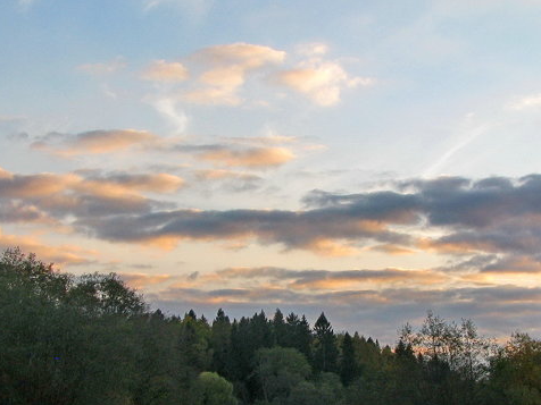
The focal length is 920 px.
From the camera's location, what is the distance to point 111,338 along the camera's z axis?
42610mm

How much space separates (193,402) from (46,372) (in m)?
18.3

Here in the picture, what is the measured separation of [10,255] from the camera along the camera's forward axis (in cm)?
5348

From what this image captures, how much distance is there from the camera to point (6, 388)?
3832cm

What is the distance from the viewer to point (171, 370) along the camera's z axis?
53871 mm

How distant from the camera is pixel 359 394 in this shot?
57.1m

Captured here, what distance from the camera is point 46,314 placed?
39.9 m

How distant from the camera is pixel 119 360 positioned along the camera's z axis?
42189 mm

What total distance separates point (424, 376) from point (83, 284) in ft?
77.1

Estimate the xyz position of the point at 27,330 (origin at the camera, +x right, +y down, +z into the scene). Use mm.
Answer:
(-10121, 5410, 39036)

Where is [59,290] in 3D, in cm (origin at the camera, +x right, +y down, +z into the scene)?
(-1201, 512, 5342)

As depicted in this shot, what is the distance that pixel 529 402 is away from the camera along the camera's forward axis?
4137 cm

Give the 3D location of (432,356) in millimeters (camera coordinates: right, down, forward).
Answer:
(8022, 7654, 44902)

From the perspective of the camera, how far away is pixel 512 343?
151ft
